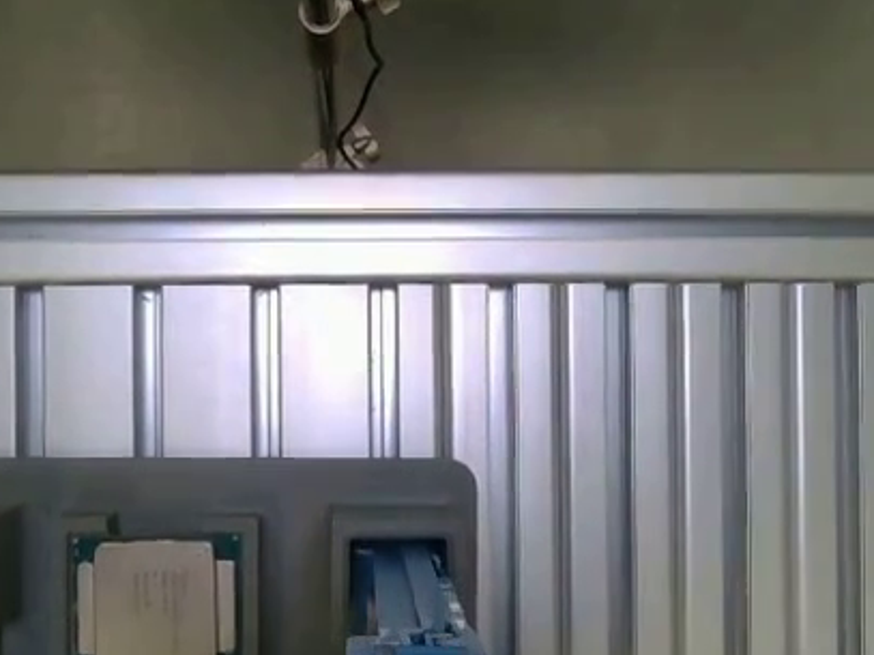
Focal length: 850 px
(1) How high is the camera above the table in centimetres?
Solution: approx. 28.6 centimetres
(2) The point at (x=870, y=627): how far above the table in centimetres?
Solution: approx. 0.0 centimetres
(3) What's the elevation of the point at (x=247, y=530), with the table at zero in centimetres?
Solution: approx. 1.9 centimetres
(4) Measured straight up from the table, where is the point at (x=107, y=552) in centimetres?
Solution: approx. 2.5 centimetres
